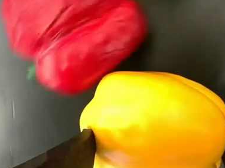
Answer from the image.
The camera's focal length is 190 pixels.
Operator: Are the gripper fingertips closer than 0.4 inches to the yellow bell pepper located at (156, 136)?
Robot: No
